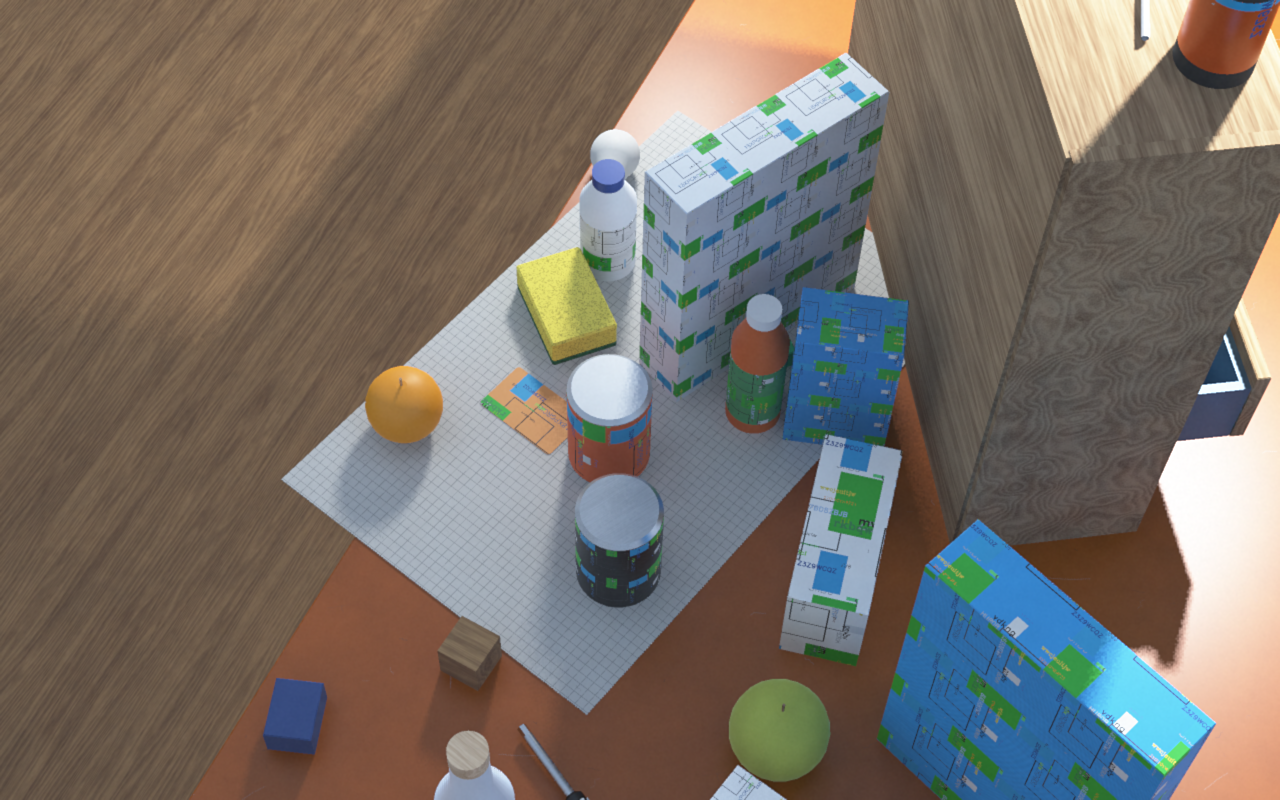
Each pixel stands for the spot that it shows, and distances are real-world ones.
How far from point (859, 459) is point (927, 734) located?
0.25 m

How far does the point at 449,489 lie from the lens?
1.81 m

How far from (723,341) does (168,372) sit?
120.8 centimetres

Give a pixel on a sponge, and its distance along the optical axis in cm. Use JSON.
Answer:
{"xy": [566, 305], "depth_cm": 188.5}

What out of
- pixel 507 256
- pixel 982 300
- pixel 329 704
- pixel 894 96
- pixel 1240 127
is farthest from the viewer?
pixel 507 256

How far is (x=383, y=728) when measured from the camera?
1.69m

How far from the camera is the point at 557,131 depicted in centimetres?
305.4

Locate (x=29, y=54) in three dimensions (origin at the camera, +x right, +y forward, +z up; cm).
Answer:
(-93.8, 312.1, 53.1)

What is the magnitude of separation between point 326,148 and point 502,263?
0.34 meters

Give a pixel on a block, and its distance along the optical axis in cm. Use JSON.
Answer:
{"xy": [295, 716], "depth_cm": 166.2}

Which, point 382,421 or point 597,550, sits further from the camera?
point 382,421

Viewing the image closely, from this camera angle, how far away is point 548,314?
1.88 meters

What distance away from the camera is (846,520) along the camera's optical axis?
169.4cm

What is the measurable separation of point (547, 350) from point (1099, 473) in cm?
51.9

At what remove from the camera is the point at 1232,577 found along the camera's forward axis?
1781 millimetres

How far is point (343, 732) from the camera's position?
1687 millimetres

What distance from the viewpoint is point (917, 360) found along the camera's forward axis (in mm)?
1845

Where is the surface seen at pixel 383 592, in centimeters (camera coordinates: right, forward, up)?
(-22.2, 175.9, -16.7)

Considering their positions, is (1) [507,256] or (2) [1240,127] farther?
(1) [507,256]
